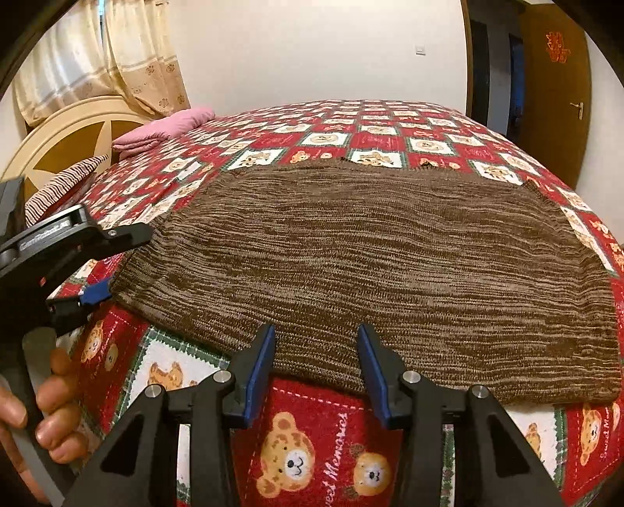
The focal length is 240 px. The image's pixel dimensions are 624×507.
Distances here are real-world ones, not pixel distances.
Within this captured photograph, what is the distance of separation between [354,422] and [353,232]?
4.72 inches

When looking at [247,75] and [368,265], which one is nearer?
[368,265]

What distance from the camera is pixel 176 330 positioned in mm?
133

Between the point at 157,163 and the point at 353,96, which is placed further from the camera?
the point at 353,96

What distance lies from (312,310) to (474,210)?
6.54 inches

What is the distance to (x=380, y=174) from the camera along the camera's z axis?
232 millimetres

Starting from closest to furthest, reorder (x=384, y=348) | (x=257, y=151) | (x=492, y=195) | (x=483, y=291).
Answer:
(x=384, y=348), (x=483, y=291), (x=492, y=195), (x=257, y=151)

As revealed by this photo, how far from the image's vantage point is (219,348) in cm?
12.3

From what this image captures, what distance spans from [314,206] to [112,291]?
0.646ft

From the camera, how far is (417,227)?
16.3cm

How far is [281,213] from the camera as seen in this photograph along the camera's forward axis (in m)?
0.195

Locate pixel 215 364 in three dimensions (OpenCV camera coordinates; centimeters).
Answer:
(-5.6, 5.4, 12.0)

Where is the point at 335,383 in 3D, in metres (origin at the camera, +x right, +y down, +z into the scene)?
(0.010, 0.054, 0.104)

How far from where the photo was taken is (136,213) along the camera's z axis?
0.322m

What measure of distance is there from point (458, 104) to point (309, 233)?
2331 millimetres

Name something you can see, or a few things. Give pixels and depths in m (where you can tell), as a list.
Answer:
- pink pillow [164, 129]: 0.919 m
- door [554, 78]

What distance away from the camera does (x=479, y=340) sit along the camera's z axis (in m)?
0.104

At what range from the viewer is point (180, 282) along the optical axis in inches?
6.34
